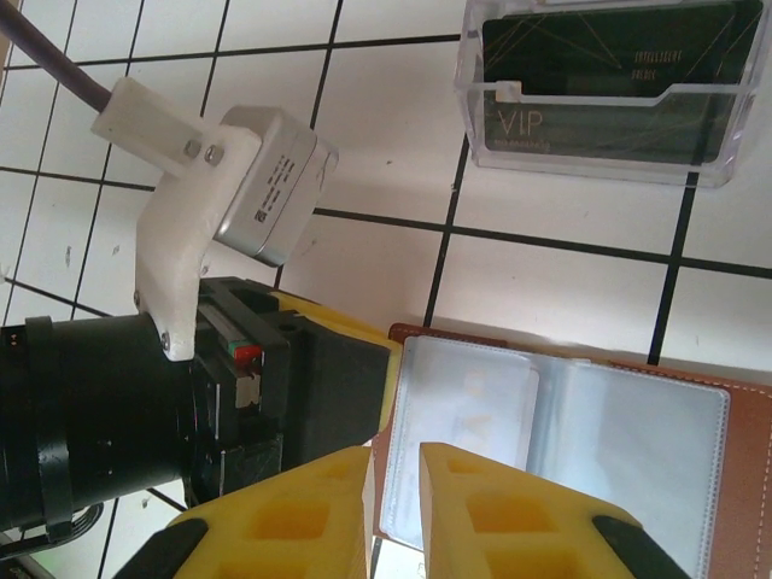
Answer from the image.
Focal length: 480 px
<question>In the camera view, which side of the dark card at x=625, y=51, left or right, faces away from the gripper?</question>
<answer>Right</answer>
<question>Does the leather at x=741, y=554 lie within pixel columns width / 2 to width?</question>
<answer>Yes</answer>
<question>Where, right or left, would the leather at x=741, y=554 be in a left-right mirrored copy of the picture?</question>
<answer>Left</answer>
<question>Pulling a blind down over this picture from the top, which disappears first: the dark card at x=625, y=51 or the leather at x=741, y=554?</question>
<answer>The dark card</answer>
